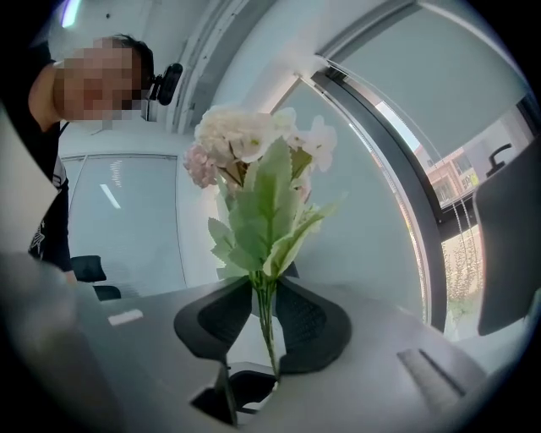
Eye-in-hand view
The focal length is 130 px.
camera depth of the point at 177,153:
124.4 centimeters
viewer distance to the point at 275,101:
53.8 centimeters
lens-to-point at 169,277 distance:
82.9 centimeters
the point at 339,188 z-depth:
36.3 centimeters
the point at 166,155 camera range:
115.3 centimeters
